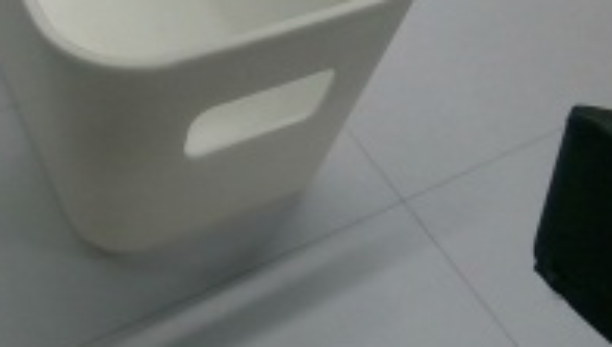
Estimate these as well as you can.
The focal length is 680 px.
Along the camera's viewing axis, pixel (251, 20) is 25 centimeters out.
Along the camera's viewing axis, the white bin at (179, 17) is 27 centimeters out.
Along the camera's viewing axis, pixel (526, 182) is 26 centimeters out.
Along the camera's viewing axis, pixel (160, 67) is 13 centimeters out.
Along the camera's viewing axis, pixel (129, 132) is 15 centimeters out.
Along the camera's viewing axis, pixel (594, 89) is 30 centimeters out.
